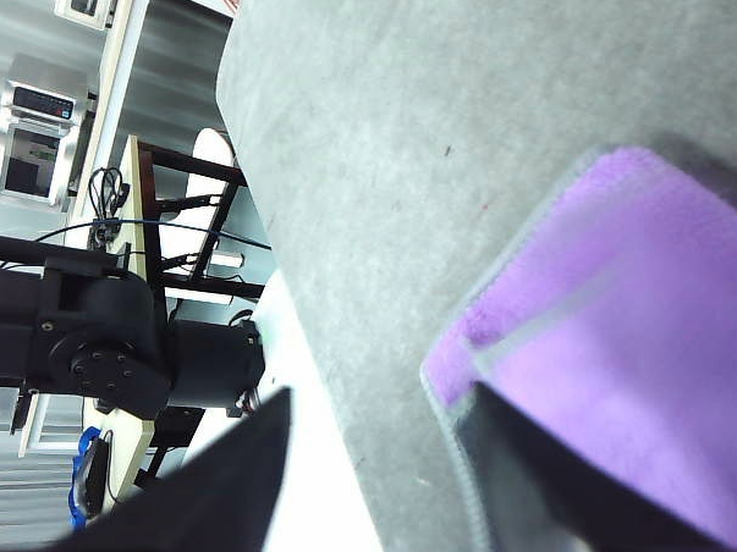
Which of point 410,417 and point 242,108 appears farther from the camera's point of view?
point 242,108

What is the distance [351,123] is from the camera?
0.341m

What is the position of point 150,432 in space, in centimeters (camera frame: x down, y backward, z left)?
(20.3, -72.7, 28.1)

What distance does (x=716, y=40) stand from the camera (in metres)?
0.154

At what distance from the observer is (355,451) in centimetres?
27.9

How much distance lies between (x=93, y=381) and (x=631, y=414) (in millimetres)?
304

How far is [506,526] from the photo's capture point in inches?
4.05

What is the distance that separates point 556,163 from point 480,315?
0.202 ft

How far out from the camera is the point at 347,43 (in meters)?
0.364

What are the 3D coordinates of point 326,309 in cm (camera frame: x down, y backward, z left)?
(2.0, -32.8, 2.5)

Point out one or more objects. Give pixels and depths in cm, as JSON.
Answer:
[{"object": "table", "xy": [444, 111], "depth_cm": 26.0}]

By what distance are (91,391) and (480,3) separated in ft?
1.004

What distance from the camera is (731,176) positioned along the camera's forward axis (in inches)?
5.69

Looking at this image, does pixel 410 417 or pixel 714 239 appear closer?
pixel 714 239

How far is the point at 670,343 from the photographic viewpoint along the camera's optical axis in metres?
0.138

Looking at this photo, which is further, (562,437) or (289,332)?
(289,332)

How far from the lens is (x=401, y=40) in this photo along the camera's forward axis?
30.4 cm
